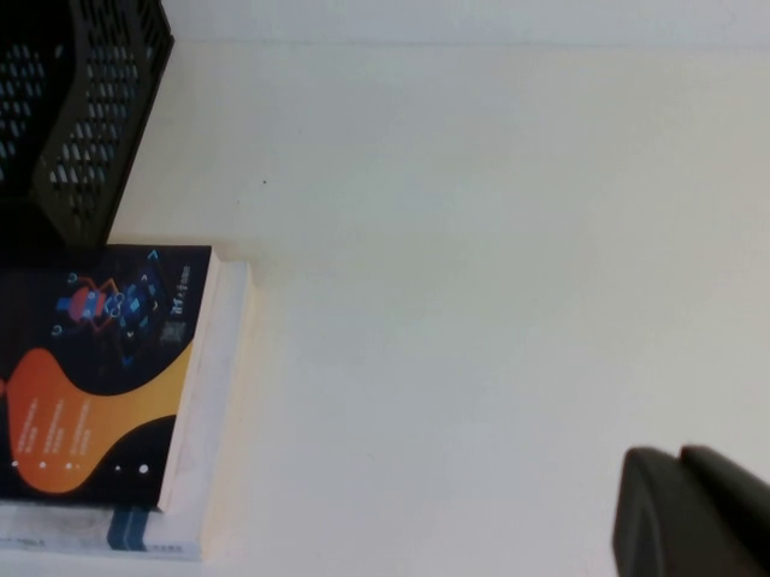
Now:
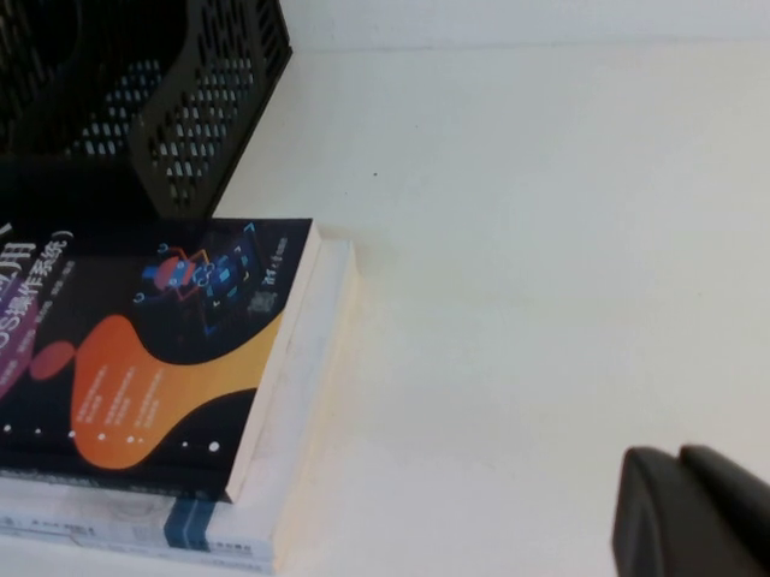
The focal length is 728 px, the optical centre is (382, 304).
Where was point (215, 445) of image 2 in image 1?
[145, 467]
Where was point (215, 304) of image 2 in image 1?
[130, 335]
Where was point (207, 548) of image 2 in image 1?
[145, 549]
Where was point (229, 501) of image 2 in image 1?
[160, 511]
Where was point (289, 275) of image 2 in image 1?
[195, 306]
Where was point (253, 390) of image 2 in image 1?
[172, 416]
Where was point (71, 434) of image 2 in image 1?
[14, 463]
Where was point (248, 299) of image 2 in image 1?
[159, 330]
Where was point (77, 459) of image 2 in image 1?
[23, 486]
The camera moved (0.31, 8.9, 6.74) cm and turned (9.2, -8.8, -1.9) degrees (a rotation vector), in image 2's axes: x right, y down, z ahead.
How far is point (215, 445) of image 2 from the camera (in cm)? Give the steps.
Same point in image 1: (145, 467)
Lens distortion: small
Without the rotation = (145, 467) rotated by (-9.2, 8.8, 1.9) degrees = (248, 580)
Disparity in y = 580 - 445 = 135 px
Pixels from centre = 580 - 304 = 276 px
Depth = (focal length * move down - pixels from centre * move ahead) / disparity = (728 * 8.9 - 276 * 6.74) / 135 = (6479.2 - 1860.24) / 135 = 4618.96 / 135 = 34.2 cm
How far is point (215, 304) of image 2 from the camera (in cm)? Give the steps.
Same point in image 1: (130, 335)
Lens distortion: small
Without the rotation = (130, 335) rotated by (-9.2, 8.8, 1.9) degrees = (244, 444)
Disparity in y = 444 - 304 = 140 px
Pixels from centre = 444 - 304 = 140 px
Depth = (focal length * move down - pixels from centre * move ahead) / disparity = (728 * 8.9 - 140 * 6.74) / 140 = (6479.2 - 943.6) / 140 = 5535.6 / 140 = 39.5 cm
